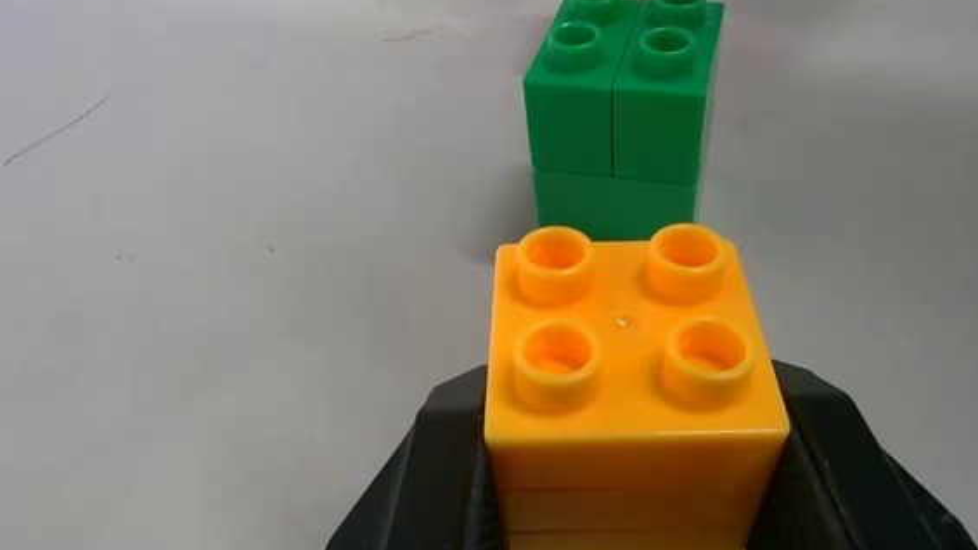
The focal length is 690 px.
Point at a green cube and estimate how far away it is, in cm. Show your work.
Position in the image: (572, 76)
Edge pixels: (531, 67), (613, 82)
Apparent size = sqrt((613 - 531)^2 + (82 - 67)^2) = 83 px
Physical size ≈ 1.5 cm
Depth = focal length * physical size / apparent size = 690 * 1.5 / 83 = 12.5 cm
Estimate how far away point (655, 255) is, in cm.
8.5
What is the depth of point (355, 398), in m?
0.118
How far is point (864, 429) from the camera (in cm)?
7.2
